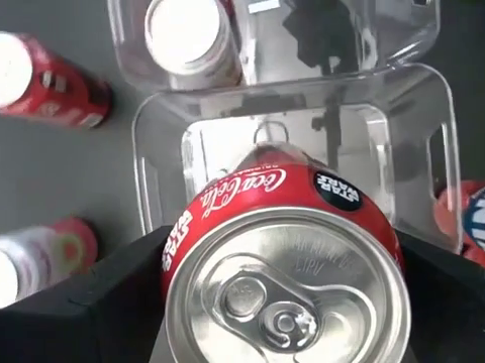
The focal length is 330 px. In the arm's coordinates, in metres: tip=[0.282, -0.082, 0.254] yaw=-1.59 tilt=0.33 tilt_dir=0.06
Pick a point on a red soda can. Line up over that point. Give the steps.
Red soda can: pixel (280, 253)
Spot straight below the gripper: (282, 241)
Error right in the image ~ -0.002 m
Error up in the image ~ 0.004 m
Image right, in the arm's axes = (cos(yaw), sin(yaw)) = (cos(-1.59), sin(-1.59)) = (-0.019, -1.000)
Image up, in the arm's axes = (-sin(yaw), cos(yaw)) = (1.000, -0.019)
Move = error right * image right + error up * image up = -0.002 * (-0.019, -1.000) + 0.004 * (1.000, -0.019) = (0.004, 0.002) m
Target = tip + move = (0.282, -0.082) + (0.004, 0.002) = (0.286, -0.080) m
Distance to move = sqrt(0.004**2 + 0.002**2) = 0.004 m
Lined up to begin with (within 0.02 m)? 0.004 < 0.02, so yes
